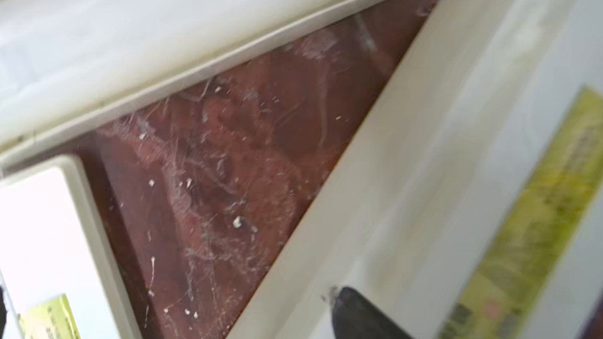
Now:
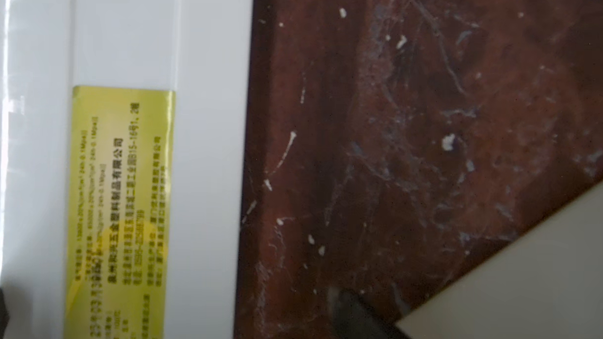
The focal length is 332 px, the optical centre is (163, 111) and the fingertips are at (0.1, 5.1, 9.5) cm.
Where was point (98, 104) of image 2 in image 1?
[31, 317]
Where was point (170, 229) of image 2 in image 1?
out of view
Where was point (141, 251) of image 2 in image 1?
out of view
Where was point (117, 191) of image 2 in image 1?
out of view
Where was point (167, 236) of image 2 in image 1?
out of view
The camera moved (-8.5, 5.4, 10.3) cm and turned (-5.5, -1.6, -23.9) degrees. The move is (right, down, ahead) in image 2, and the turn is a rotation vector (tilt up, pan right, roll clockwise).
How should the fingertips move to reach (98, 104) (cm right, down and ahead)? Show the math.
Same point in image 1: (31, 317)
Lens distortion: small, but non-square pixels can throw off triangulation
Depth ≈ 9.6 cm
Right of the camera = (x − centre x) × depth / focal length = (98 − 163) × 9.6 / 332 = -1.9 cm
Down from the camera = (y − centre y) × depth / focal length = (104 − 111) × 9.6 / 332 = -0.2 cm
Offset = (right, down, depth) − fingertips = (-1.9, -0.2, 9.6) − (0.1, 5.1, 9.5) = (-2.0, -5.3, 0.1) cm
Between the fingers? no
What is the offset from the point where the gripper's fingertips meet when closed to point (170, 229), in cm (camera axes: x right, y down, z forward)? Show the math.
Same point in image 1: out of view, so can't triangulate
Depth ≈ 9.8 cm
Right of the camera ≈ 0.2 cm
Down from the camera ≈ 3.2 cm
Offset = (right, down, depth) − fingertips = (0.2, 3.2, 9.8) − (0.1, 5.1, 9.5) = (0.1, -1.9, 0.3) cm
Between the fingers? maybe
